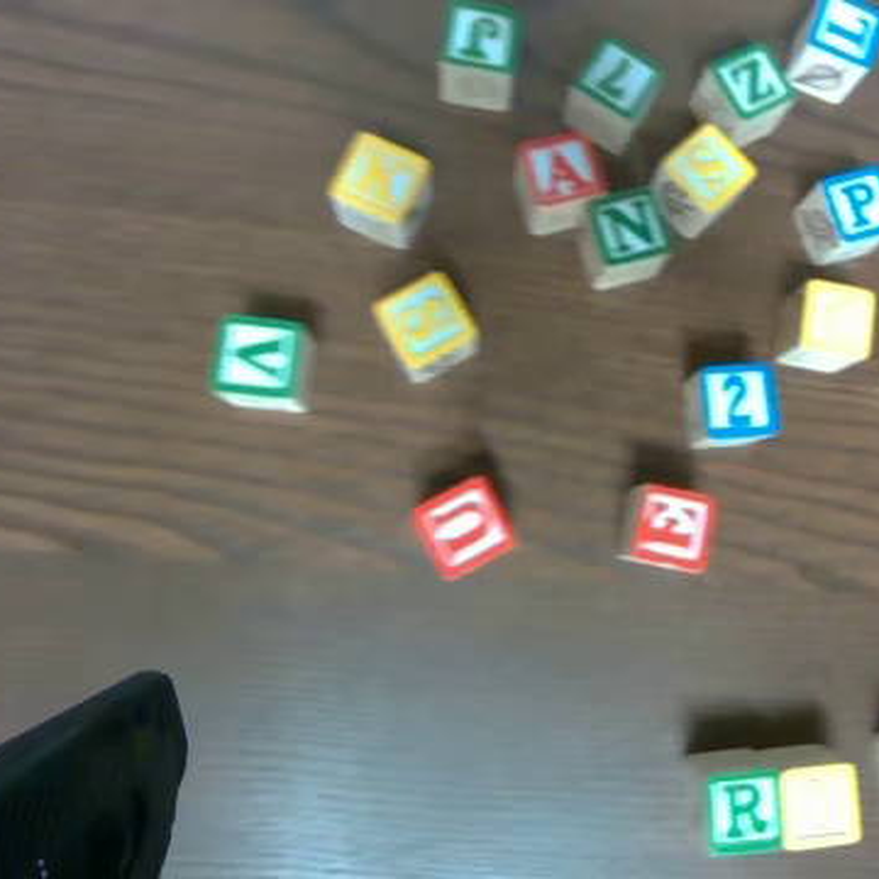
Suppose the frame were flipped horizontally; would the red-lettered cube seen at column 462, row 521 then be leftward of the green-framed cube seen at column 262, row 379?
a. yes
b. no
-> a
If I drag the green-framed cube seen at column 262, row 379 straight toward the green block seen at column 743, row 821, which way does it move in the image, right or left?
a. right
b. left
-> a
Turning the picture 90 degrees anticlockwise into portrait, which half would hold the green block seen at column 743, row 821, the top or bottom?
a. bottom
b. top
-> b
